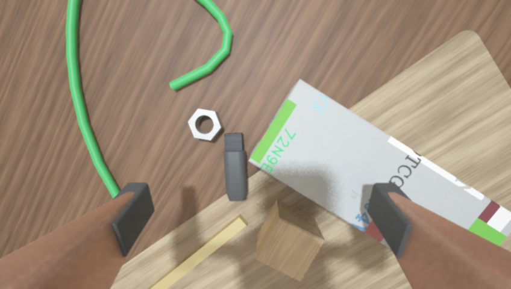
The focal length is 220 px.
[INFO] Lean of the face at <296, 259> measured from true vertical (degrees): 90°
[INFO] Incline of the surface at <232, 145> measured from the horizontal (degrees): 0°
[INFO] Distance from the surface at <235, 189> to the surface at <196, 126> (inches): 2 inches
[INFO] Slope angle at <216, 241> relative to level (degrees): 0°
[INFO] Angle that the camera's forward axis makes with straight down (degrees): 8°
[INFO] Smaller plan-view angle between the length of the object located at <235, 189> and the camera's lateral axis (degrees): 87°
